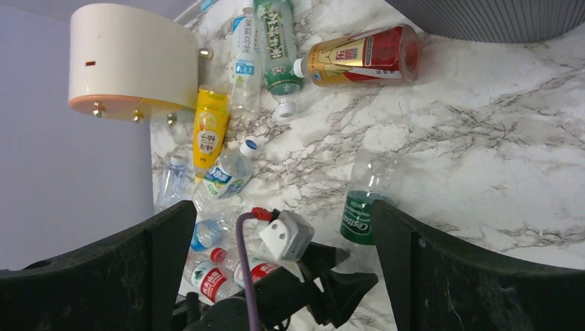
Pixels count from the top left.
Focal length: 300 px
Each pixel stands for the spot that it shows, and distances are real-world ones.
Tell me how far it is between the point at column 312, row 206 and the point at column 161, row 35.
0.431 m

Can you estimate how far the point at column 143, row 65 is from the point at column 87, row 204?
0.473 m

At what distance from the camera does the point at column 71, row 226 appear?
0.762 m

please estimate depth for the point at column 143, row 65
0.538 m

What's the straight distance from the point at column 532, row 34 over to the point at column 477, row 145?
0.125 m

